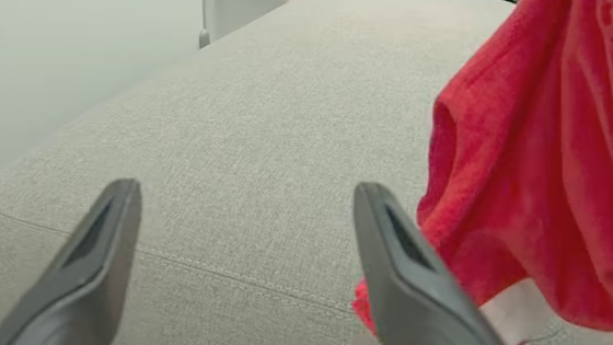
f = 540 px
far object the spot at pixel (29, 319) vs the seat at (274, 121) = The seat at (274, 121).
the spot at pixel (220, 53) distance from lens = 0.730 meters.
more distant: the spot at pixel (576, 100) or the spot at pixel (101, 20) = The spot at pixel (101, 20).
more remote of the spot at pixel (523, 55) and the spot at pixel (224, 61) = The spot at pixel (224, 61).
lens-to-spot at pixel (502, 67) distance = 0.201 meters.
